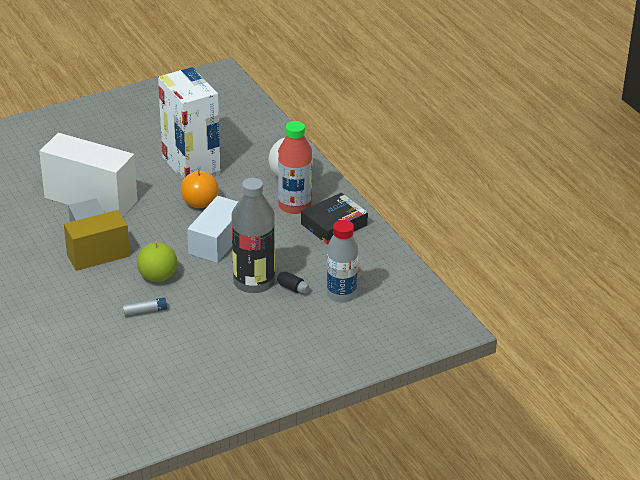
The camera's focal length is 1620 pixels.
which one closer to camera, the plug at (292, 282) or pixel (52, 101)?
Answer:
the plug at (292, 282)
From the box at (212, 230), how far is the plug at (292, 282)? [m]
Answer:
about 0.16 m
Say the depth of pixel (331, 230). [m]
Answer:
about 2.55 m
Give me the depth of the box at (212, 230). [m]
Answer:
about 2.50 m
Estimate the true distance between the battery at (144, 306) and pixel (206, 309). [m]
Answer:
about 0.09 m
